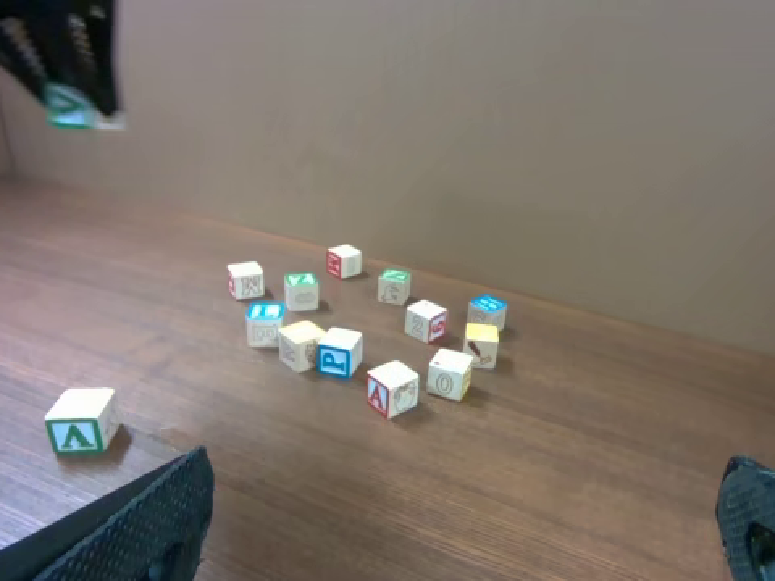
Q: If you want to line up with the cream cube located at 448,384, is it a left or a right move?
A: Hmm, left.
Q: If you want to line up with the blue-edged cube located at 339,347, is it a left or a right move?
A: Hmm, left.
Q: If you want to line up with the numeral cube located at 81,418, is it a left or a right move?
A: Hmm, left.
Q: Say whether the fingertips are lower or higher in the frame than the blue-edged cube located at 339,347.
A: In the frame, the fingertips appear lower than the blue-edged cube located at 339,347.
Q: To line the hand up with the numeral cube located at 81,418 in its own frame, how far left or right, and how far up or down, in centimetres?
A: Move the gripper 24cm left and 14cm down.
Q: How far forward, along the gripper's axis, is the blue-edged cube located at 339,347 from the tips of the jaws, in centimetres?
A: About 30cm along the axis.
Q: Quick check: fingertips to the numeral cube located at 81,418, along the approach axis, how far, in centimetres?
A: That'd be 19cm.
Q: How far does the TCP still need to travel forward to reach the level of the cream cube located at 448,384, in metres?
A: The cream cube located at 448,384 is 0.28m ahead.
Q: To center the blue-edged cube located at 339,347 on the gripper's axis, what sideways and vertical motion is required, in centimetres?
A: You'd move 11cm left and 15cm down.
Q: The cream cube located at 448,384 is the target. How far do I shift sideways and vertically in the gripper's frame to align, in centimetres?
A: It's 2cm left and 18cm down.
